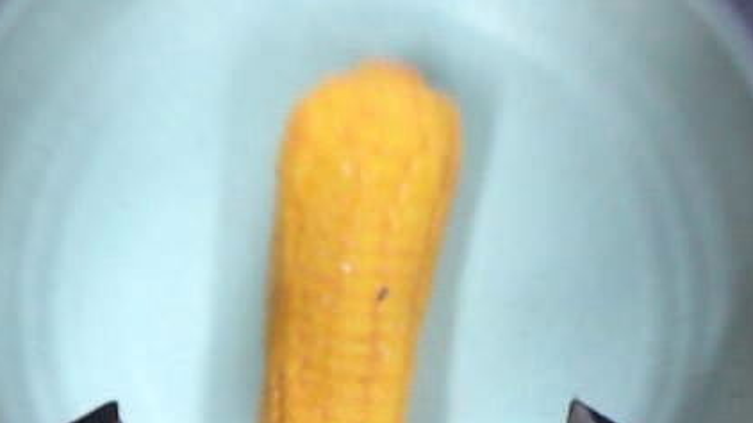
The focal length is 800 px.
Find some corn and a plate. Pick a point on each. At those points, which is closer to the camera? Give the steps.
Corn: at (370, 152), depth ≈ 16.2 cm
Plate: at (636, 268), depth ≈ 19.7 cm
Depths: 16.2 < 19.7
Answer: corn
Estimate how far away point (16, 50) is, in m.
0.183
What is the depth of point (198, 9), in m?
0.195
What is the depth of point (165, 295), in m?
0.199
